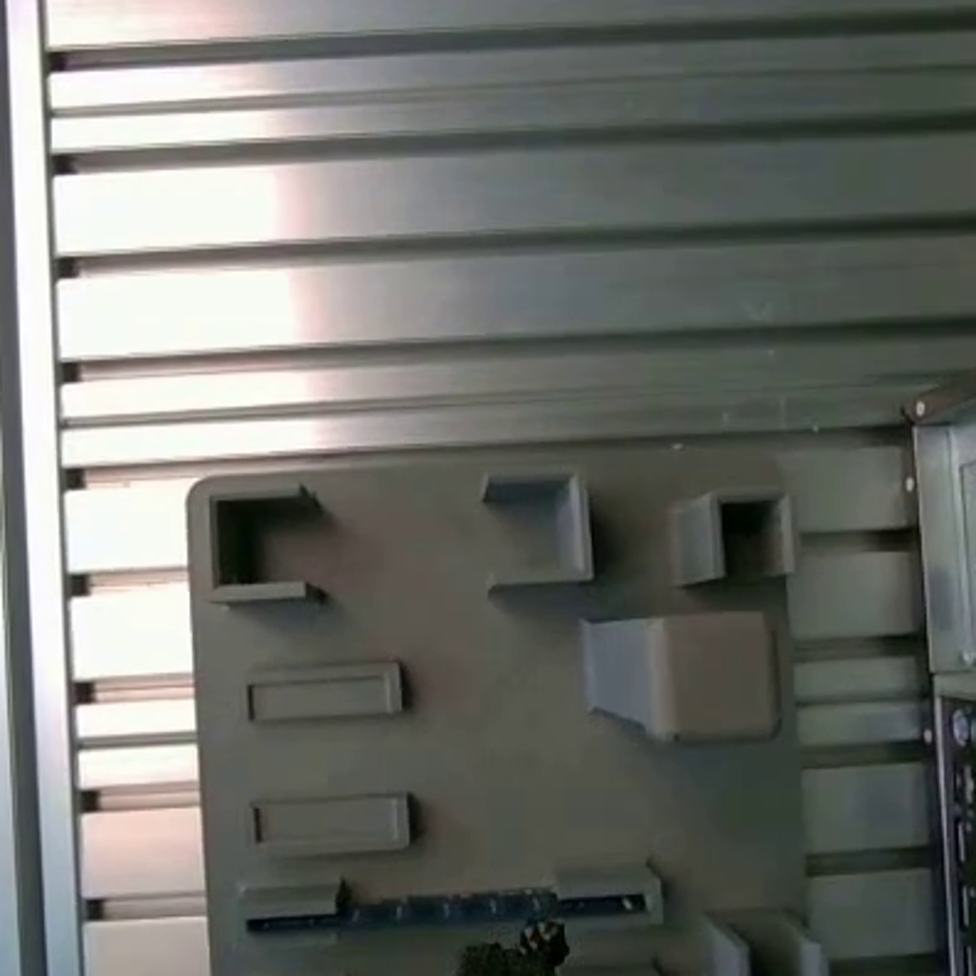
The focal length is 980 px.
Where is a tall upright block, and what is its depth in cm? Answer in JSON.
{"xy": [681, 669], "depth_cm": 21.7}
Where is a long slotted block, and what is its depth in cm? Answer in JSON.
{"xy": [294, 905], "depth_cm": 32.8}
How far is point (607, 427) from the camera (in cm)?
36.5
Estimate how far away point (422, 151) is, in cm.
36.8
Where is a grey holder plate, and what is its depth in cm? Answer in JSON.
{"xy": [471, 738], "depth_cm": 35.4}
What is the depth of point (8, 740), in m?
0.359
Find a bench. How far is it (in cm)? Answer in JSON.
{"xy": [518, 250], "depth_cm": 36.7}
